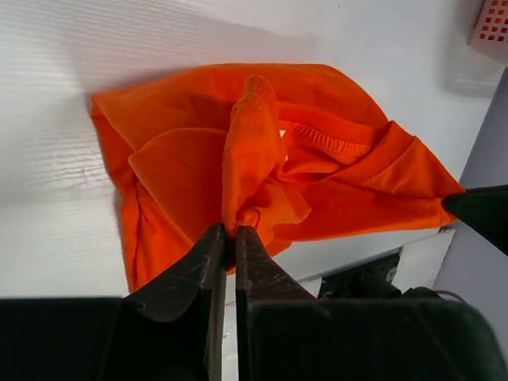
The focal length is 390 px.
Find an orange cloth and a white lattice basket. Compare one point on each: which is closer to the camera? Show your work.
Orange cloth: at (197, 154), depth ≈ 19.9 cm
White lattice basket: at (502, 33), depth ≈ 49.9 cm
Compare the depths: 19.9 < 49.9
Closer: orange cloth
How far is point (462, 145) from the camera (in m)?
0.675
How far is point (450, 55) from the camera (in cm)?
53.8
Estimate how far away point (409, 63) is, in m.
0.492
